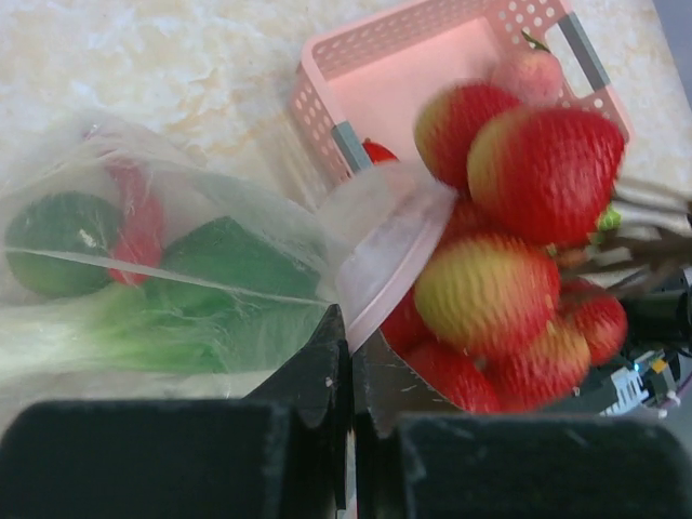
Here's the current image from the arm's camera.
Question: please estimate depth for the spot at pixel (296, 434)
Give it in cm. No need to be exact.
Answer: approximately 4 centimetres

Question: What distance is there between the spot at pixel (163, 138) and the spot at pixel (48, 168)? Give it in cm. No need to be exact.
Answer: approximately 8 centimetres

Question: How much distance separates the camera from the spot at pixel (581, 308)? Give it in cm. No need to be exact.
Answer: approximately 16 centimetres

